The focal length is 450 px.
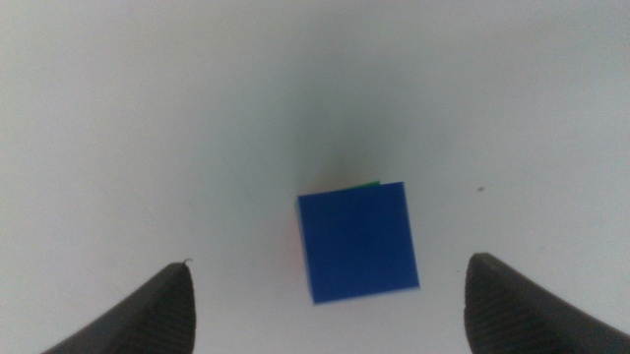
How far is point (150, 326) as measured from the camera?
0.09 m

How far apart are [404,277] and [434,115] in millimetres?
164

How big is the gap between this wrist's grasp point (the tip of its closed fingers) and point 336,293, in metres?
0.10

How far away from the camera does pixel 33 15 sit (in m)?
0.32

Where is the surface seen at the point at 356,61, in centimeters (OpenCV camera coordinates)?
(3.2, -8.8, 34.0)

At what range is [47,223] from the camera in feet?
1.03

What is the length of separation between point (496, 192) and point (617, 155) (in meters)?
0.10

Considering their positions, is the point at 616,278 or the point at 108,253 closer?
the point at 108,253

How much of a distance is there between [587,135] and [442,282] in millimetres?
162

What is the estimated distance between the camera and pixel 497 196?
0.34m

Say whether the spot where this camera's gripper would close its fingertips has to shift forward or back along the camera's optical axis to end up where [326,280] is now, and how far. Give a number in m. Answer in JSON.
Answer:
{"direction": "forward", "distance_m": 0.095}

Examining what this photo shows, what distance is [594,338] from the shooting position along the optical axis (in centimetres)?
7.6

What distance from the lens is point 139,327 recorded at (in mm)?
87

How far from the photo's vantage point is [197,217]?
322mm

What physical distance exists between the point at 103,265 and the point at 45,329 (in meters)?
0.06

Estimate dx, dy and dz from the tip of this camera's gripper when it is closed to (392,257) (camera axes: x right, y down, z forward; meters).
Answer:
(0.034, 0.008, 0.097)

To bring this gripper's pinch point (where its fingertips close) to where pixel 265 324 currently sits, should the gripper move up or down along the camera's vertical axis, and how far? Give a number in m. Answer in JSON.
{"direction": "down", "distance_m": 0.075}

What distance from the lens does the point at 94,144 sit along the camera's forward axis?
1.050ft

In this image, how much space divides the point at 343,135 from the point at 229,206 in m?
0.10

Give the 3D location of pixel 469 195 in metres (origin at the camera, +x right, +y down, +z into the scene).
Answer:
(0.117, 0.014, 0.338)

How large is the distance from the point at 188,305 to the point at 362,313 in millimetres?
230

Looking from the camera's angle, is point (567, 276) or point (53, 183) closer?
point (53, 183)

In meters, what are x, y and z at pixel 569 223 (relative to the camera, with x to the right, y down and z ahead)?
(0.194, 0.036, 0.342)

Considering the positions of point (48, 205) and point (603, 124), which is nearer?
point (48, 205)

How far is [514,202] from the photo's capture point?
0.34 metres
